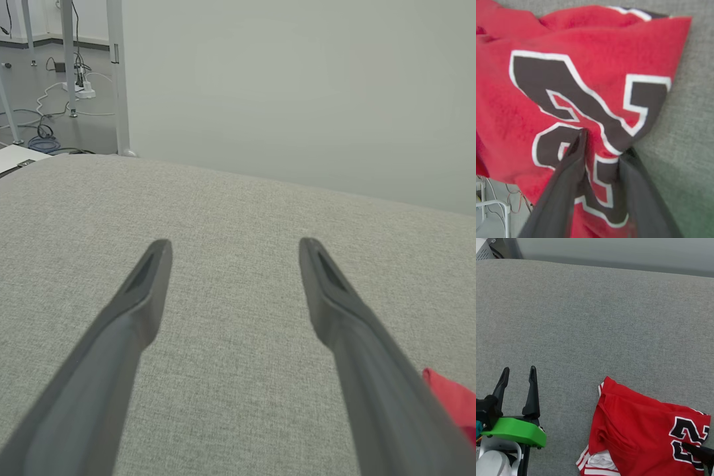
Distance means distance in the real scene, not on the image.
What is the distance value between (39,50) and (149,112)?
2501 mm

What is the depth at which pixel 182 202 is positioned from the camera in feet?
1.170

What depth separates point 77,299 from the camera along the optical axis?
23.9 centimetres

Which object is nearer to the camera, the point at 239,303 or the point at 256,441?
the point at 256,441

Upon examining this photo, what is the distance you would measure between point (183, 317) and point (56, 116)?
64.64 inches

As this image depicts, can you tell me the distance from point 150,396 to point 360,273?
203 mm

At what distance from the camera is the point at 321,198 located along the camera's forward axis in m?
0.412

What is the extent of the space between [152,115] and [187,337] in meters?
0.558

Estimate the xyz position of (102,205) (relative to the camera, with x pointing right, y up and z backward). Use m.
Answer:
(-0.146, 0.035, -0.338)

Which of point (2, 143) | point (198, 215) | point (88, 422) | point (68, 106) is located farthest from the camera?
point (68, 106)

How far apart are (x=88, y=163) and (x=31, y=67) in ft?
7.647

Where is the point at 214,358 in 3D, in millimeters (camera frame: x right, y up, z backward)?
(-16, -80, -216)

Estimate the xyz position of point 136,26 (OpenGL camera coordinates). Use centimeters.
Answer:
(-18.3, 38.3, -55.4)

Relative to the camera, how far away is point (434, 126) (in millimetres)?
577

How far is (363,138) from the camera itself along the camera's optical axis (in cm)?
61.1

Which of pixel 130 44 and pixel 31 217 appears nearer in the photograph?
pixel 31 217

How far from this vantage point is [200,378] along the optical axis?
20.5 centimetres

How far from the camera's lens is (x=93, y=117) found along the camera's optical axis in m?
1.510

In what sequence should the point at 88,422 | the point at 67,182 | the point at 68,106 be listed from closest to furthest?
the point at 88,422 → the point at 67,182 → the point at 68,106

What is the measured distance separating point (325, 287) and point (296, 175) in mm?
623

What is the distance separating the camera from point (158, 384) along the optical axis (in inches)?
7.83

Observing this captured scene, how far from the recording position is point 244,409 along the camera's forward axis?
19.5 cm

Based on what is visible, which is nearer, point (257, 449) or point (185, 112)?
point (257, 449)
